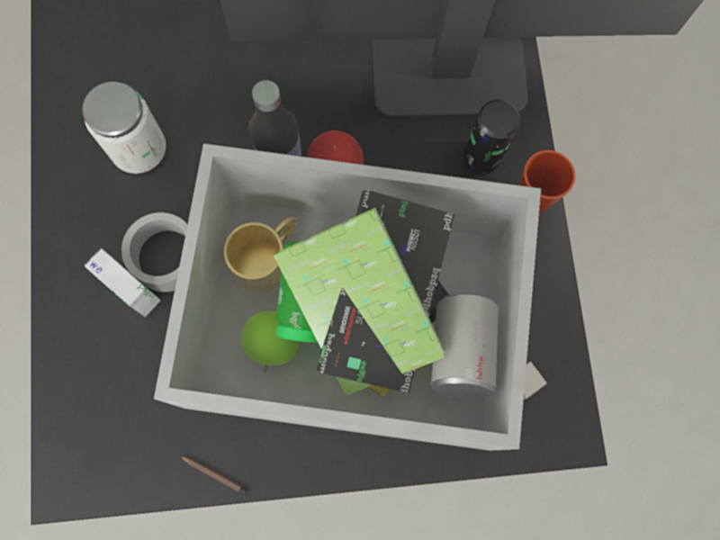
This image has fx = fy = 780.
The camera sees the spot at pixel <569, 150> at a depth of 190.4 cm.
In the real scene, the can at <490, 136> and the book at <367, 283> are separated by 25.9 cm, point to point.
Relative to the camera, the can at <490, 136> sits at a depth of 97.0 cm.
